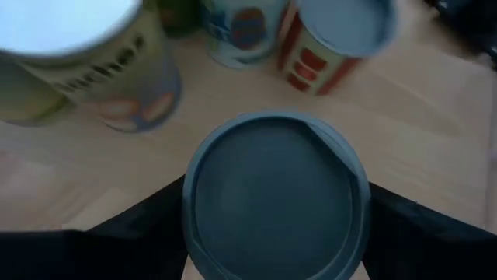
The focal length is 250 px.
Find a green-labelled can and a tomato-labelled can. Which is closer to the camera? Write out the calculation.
Green-labelled can: at (187, 20), depth ≈ 18.4 cm
Tomato-labelled can: at (340, 31), depth ≈ 15.4 cm
Compare the depths: 15.4 < 18.4
Closer: tomato-labelled can
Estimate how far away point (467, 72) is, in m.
0.224
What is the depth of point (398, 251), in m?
0.069
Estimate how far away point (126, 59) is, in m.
0.106
